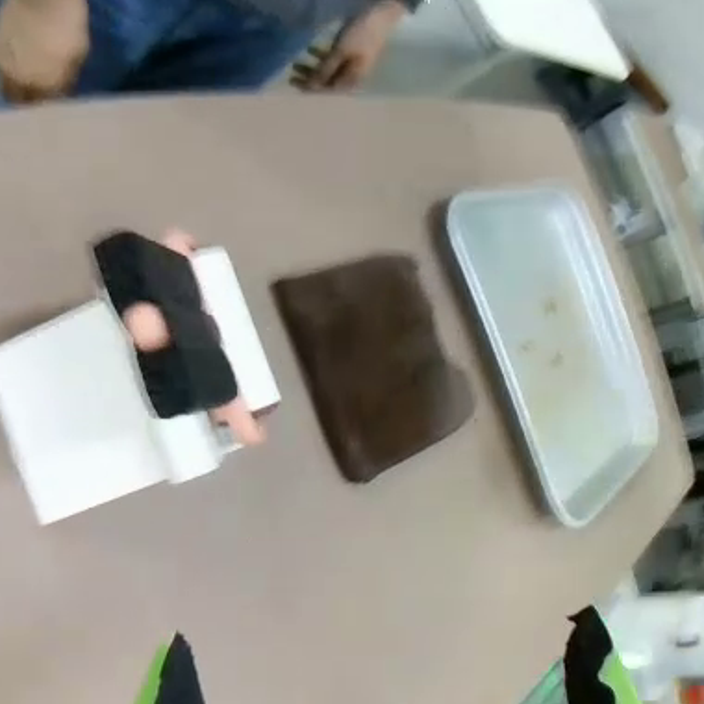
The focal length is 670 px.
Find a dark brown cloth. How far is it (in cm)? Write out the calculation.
Location: (389, 395)
Endpoints: (340, 268), (414, 453)
Span in the image = √((414 - 340)² + (453 - 268)²) = 199 px
Physical span ≈ 16.0 cm
Distance = focal length · physical span / span in the image = 670 · 16.0 / 199 = 53.9 cm
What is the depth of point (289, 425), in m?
0.480
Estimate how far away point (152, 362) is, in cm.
26.5
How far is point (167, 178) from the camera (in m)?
0.454
